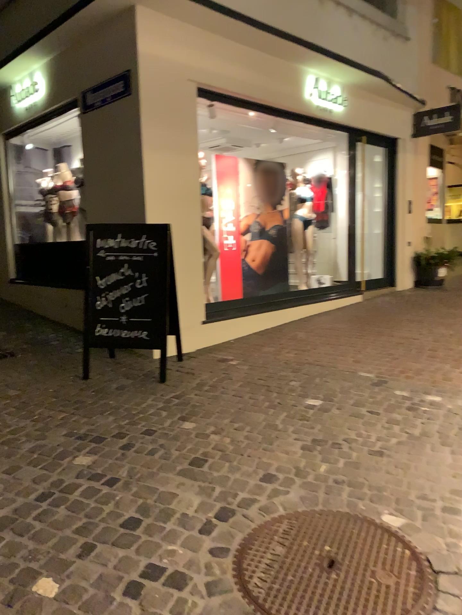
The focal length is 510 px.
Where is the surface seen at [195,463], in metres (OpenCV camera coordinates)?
(-0.18, 0.86, 2.67)

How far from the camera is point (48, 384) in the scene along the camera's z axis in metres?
3.88

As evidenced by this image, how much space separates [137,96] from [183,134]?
0.56 m

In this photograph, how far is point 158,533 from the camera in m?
2.11

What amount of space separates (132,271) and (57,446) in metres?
1.55

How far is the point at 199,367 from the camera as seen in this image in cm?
434

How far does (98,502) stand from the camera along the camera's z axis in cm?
233

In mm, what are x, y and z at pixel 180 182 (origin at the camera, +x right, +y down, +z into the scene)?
(-461, -1101, 4738)

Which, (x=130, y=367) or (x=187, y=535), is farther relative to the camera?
(x=130, y=367)

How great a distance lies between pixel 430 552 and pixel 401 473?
60 centimetres

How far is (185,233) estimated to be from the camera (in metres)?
4.80

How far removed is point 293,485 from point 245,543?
1.59 feet

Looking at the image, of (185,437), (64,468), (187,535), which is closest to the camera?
(187,535)

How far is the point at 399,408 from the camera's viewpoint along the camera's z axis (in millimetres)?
3352

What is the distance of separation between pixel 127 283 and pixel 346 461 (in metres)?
2.17

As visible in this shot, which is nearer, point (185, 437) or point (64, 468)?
point (64, 468)

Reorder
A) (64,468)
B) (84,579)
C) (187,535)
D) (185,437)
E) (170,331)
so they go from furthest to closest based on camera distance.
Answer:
(170,331), (185,437), (64,468), (187,535), (84,579)

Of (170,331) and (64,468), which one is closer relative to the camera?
(64,468)

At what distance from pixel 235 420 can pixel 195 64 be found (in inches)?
133

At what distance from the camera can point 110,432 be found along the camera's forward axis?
10.0 ft

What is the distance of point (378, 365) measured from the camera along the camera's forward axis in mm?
4266

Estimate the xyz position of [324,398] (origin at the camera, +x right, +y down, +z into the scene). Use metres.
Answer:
(0.66, 0.68, 3.53)

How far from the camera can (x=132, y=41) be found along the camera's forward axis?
14.1 ft
